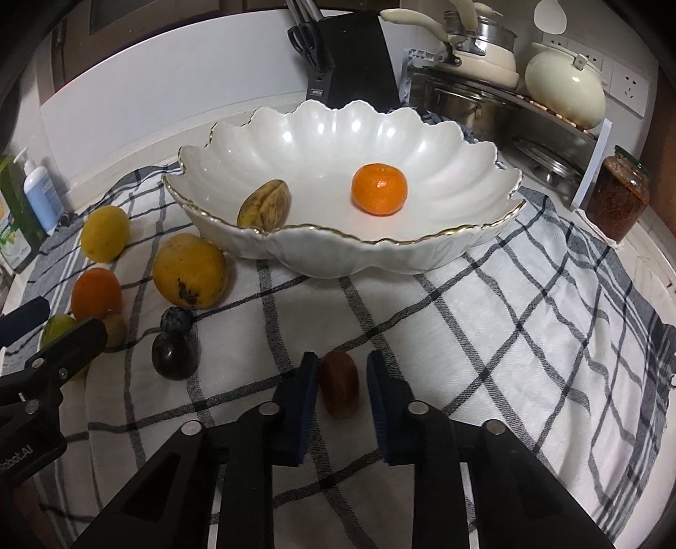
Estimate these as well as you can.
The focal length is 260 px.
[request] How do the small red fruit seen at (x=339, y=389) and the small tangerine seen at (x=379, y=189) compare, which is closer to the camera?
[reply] small red fruit
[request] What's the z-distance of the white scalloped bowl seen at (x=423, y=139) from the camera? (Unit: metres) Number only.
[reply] 0.256
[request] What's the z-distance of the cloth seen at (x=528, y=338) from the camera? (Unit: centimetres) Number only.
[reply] 14.4
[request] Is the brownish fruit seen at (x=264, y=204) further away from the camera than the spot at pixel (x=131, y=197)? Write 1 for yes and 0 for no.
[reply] 0
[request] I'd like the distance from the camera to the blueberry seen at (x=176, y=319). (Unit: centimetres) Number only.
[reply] 13.6
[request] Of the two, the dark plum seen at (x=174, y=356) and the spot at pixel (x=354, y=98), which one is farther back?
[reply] spot at pixel (x=354, y=98)
